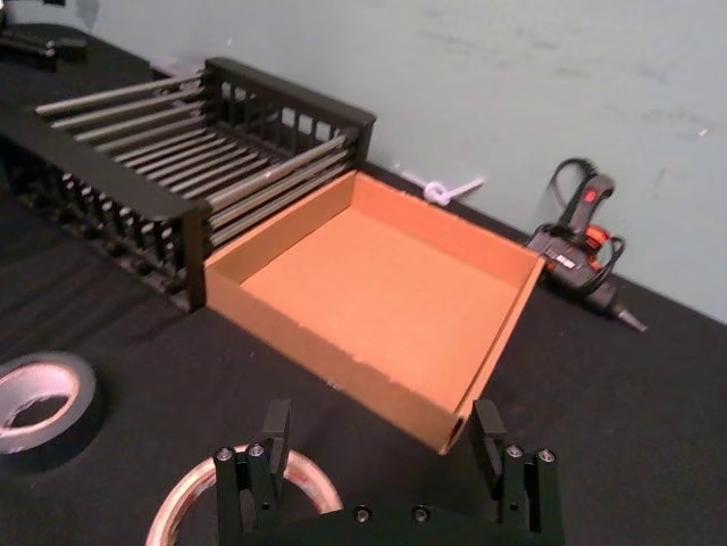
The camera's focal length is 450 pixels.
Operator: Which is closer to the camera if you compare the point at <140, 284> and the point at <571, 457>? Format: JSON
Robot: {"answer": "point at <571, 457>"}
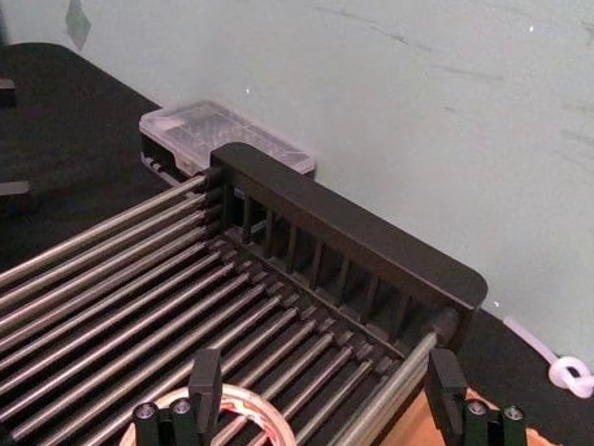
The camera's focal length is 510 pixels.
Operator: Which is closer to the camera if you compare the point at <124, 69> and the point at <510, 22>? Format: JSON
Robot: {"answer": "point at <510, 22>"}
